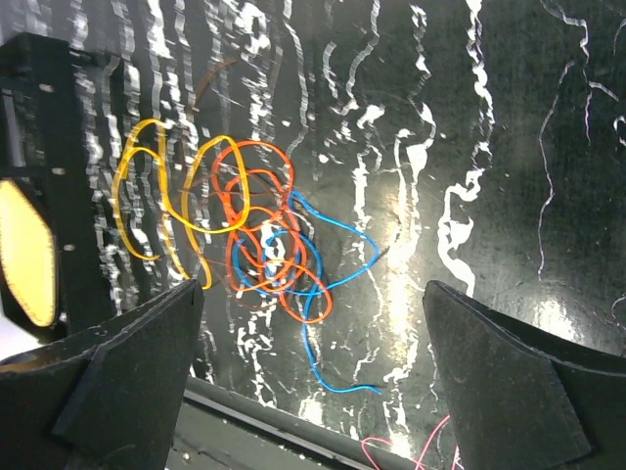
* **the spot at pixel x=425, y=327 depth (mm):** 296
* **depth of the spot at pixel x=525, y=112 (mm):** 235
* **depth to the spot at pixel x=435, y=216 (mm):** 278
